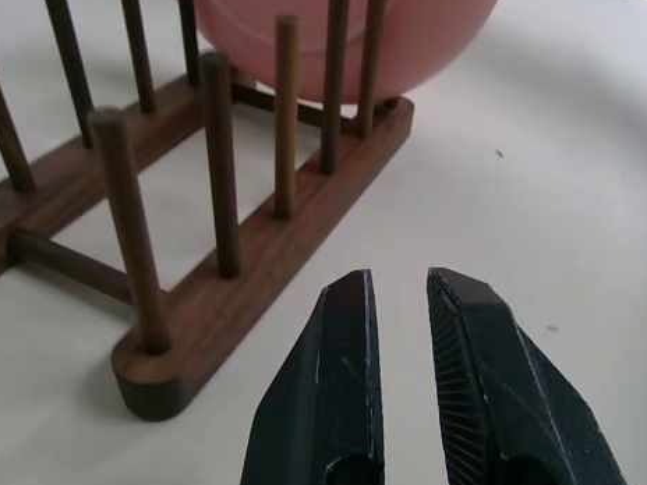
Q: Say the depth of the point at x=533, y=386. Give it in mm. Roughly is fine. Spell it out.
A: sixty-six millimetres
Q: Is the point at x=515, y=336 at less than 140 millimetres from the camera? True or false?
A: true
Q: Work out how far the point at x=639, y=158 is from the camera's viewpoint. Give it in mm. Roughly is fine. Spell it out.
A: three hundred seven millimetres
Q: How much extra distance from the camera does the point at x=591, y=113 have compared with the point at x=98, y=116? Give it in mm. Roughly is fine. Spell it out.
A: two hundred seventeen millimetres
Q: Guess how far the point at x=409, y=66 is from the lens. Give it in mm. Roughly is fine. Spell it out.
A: two hundred sixty-four millimetres
